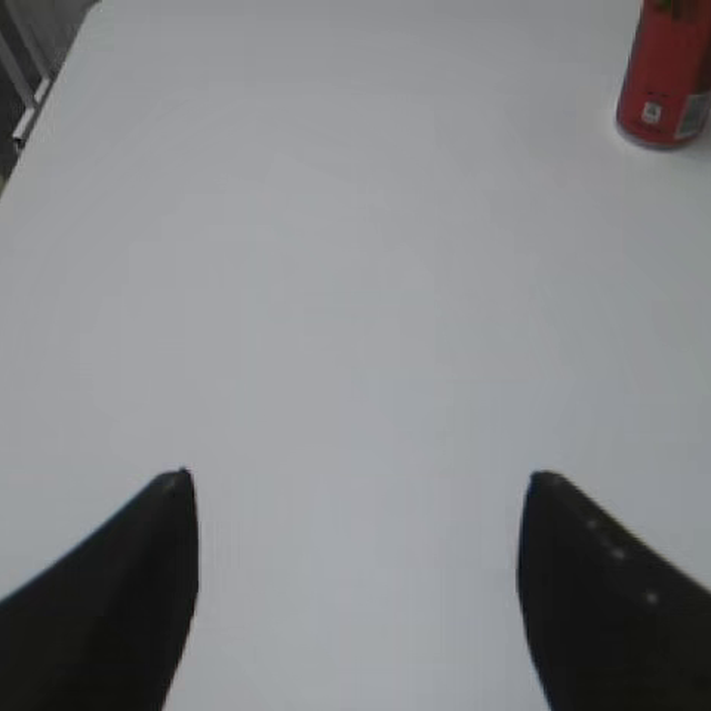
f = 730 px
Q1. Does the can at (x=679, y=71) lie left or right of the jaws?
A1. Looks like right.

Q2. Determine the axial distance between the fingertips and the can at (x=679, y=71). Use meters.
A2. About 0.349 meters.

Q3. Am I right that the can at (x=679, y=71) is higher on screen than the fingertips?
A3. Yes.

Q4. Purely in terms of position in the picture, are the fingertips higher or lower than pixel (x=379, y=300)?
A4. In the picture, the fingertips appear lower than pixel (x=379, y=300).

